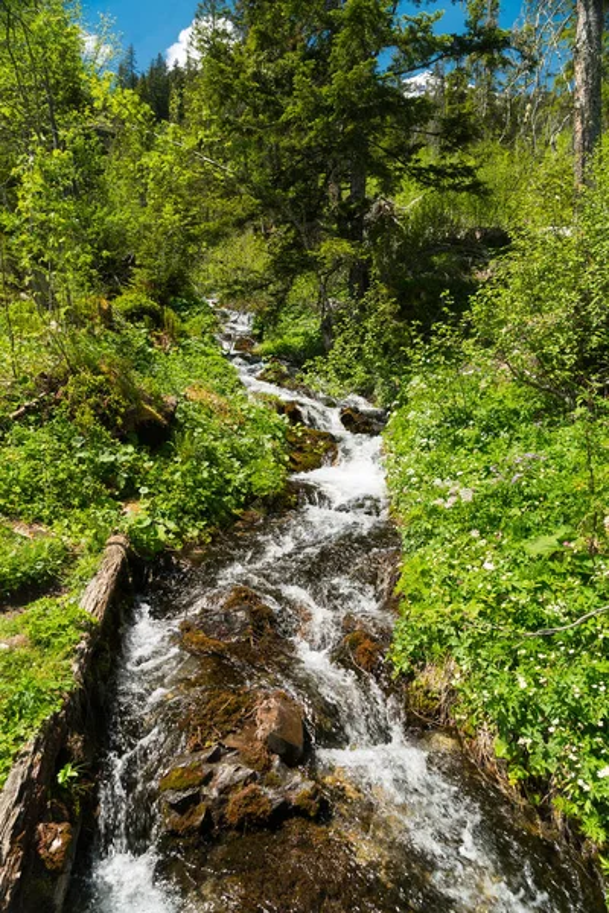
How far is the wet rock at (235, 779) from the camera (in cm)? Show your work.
Edges: (211, 793), (256, 772)
Actual span ~ 39.1 cm
Span in the image = sqrt((256 - 211)**2 + (793 - 772)**2) = 50 px
Focal length ~ 520 px
Depth = focal length * actual span / span in the image = 520 * 39.1 / 50 = 406.6 cm
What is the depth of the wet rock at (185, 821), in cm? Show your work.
Edges: (164, 827), (211, 815)
Actual span ~ 36.1 cm
Span in the image = sqrt((211 - 164)**2 + (827 - 815)**2) = 49 px
Depth = focal length * actual span / span in the image = 520 * 36.1 / 49 = 383.1 cm
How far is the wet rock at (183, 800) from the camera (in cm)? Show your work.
Edges: (163, 802), (201, 797)
Actual span ~ 29.6 cm
Span in the image = sqrt((201 - 163)**2 + (802 - 797)**2) = 38 px
Depth = focal length * actual span / span in the image = 520 * 29.6 / 38 = 405.1 cm
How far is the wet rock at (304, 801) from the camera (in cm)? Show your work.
Edges: (305, 778), (305, 817)
Actual span ~ 30.3 cm
Span in the image = 817 - 778 = 39 px
Depth = focal length * actual span / span in the image = 520 * 30.3 / 39 = 404.0 cm
